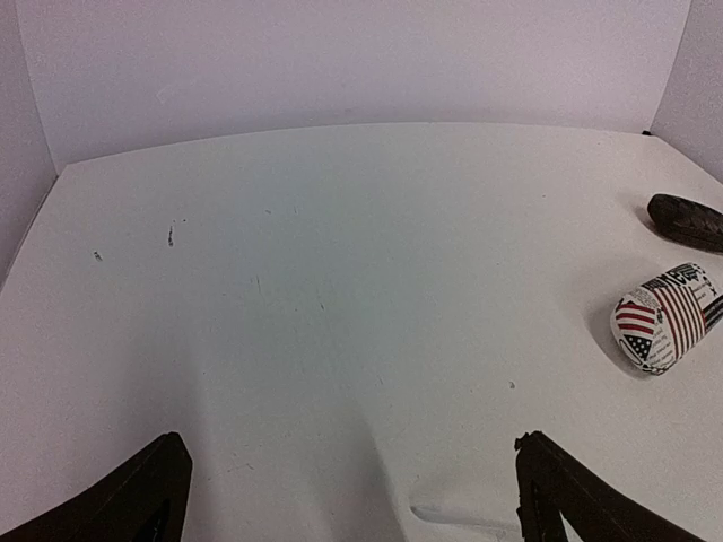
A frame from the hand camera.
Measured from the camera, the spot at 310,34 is 0.397 meters away.
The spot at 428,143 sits 0.436 meters from the camera.
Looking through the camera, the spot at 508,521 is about 0.144 meters away.
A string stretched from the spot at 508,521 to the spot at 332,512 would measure 0.084 meters.
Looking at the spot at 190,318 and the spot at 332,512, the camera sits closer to the spot at 332,512.
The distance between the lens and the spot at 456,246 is 0.295 meters.
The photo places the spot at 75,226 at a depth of 0.289 meters.
